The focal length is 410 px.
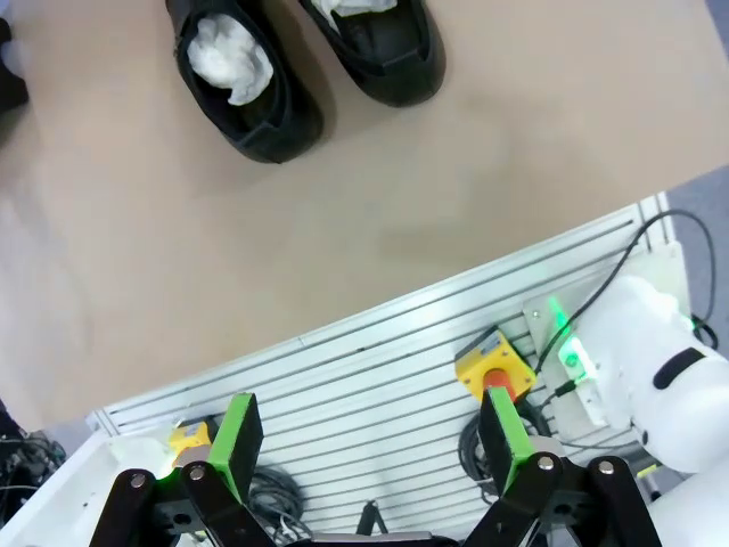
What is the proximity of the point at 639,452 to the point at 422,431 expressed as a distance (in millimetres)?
376

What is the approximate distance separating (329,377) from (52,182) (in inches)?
17.84

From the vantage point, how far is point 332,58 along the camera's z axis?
315 mm

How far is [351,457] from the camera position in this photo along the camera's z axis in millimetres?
618

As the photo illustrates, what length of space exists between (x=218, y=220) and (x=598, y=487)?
1.218 feet

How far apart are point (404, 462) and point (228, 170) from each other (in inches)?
19.49

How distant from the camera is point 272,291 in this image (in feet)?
1.288

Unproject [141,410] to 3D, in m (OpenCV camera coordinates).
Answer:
(-0.406, 0.233, 0.656)

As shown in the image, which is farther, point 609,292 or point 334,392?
point 334,392

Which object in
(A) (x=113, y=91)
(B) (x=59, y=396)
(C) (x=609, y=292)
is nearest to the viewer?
(A) (x=113, y=91)

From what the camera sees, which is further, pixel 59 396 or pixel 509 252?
pixel 59 396

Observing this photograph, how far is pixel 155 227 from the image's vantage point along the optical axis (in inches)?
15.28

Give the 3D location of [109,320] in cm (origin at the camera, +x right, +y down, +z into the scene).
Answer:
(-30.9, 4.6, 43.6)

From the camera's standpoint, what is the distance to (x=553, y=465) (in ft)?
0.306

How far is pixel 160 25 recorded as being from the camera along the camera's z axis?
31.7 cm

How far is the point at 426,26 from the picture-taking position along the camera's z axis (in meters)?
0.229

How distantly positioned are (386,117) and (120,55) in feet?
0.954

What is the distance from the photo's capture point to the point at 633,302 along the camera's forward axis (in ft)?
1.408

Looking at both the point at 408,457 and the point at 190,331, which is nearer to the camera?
the point at 190,331

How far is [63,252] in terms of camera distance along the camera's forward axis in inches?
16.40

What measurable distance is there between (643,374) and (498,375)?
0.174 metres

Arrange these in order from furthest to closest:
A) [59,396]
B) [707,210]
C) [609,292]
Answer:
[707,210] > [59,396] > [609,292]

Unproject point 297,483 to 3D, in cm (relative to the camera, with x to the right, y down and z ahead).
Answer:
(-11.6, 34.8, 65.6)
